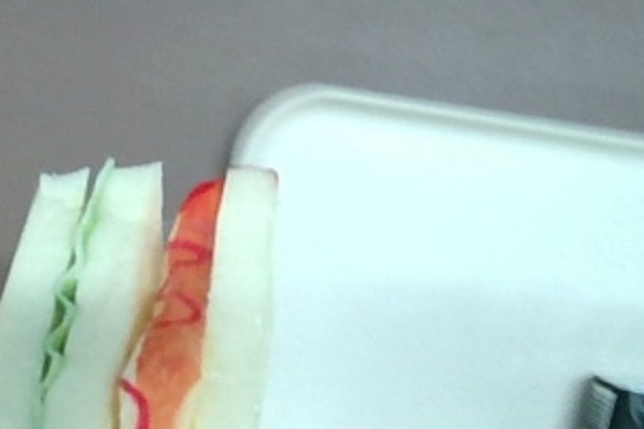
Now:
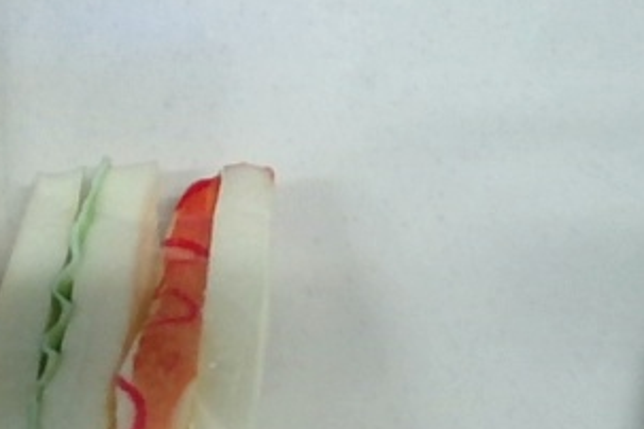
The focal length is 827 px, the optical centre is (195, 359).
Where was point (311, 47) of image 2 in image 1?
[414, 195]
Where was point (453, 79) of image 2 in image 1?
[486, 221]
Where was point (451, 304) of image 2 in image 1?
[470, 342]
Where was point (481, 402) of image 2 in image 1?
[480, 398]
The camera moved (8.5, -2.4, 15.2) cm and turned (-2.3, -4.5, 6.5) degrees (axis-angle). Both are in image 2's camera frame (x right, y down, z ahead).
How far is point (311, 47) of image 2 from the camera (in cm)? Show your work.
In image 1: (414, 195)
Lens distortion: small
Without the rotation = (414, 195) rotated by (2.3, 4.5, -6.5) degrees = (465, 128)
Parallax in x = 465 - 311 = 154 px
Pixels from centre = 465 - 195 = 270 px
Depth = (focal length × move right - pixels from centre × move ahead) / parallax = (827 × 8.5 - 270 × 15.2) / 154 = (7029.5 - 4104) / 154 = 2925.5 / 154 = 19.0 cm
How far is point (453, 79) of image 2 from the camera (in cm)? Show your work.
In image 1: (486, 221)
Lens distortion: small
Without the rotation = (486, 221) rotated by (2.3, 4.5, -6.5) degrees = (544, 145)
Parallax in x = 544 - 453 = 91 px
Pixels from centre = 544 - 195 = 349 px
Depth = (focal length × move right - pixels from centre × move ahead) / parallax = (827 × 8.5 - 349 × 15.2) / 91 = (7029.5 - 5304.8) / 91 = 1724.7 / 91 = 19.0 cm
